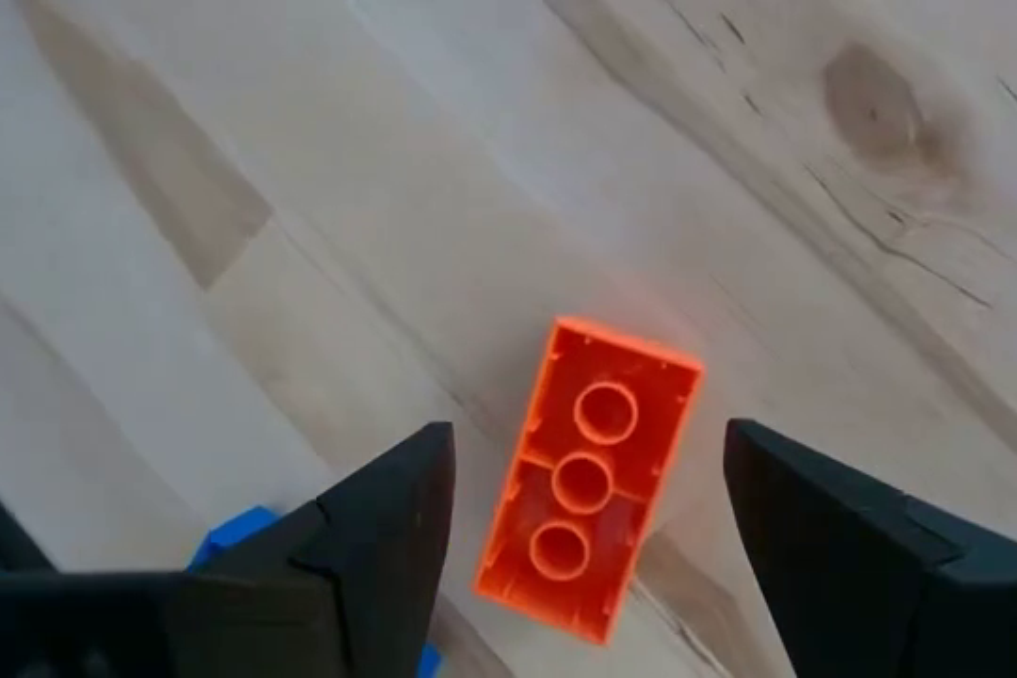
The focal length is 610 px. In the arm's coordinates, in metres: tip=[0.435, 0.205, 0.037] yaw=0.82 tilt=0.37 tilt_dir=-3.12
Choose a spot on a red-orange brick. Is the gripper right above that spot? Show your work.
Red-orange brick: pixel (588, 473)
Where the gripper would land: (612, 423)
Gap right in the image ≈ -0.005 m
Gap up in the image ≈ -0.011 m
Image right, in the arm's axes = (cos(yaw), sin(yaw)) = (cos(0.82), sin(0.82)) = (0.682, 0.731)
Image up, in the arm's axes = (-sin(yaw), cos(yaw)) = (-0.731, 0.682)
Move = gap right × image right + gap up × image up = -0.005 × (0.682, 0.731) + (-0.011) × (-0.731, 0.682) = (0.005, -0.011) m
Goal = tip + move = (0.435, 0.205) + (0.005, -0.011) = (0.440, 0.194) m
Distance to move = √(0.005² + (-0.011)²) = 0.012 m
Lined up (within 0.02 m)? 0.012 < 0.02, so yes
